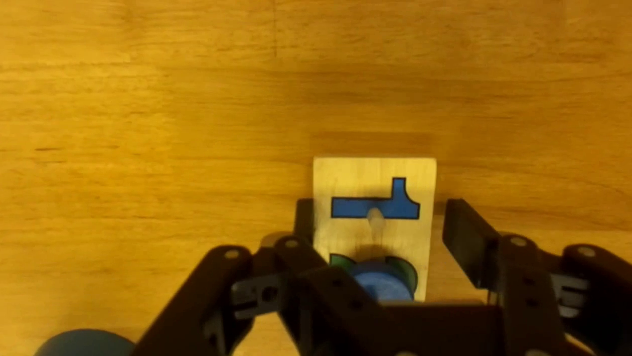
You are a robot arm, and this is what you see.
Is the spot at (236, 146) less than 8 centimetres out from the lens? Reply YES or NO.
NO
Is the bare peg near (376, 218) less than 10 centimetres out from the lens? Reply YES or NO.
NO
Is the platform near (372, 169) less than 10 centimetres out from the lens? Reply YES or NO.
NO
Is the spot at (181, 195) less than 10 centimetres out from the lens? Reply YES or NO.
NO
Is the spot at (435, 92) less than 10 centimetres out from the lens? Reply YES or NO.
NO
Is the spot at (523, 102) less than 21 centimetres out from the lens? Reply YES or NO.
YES
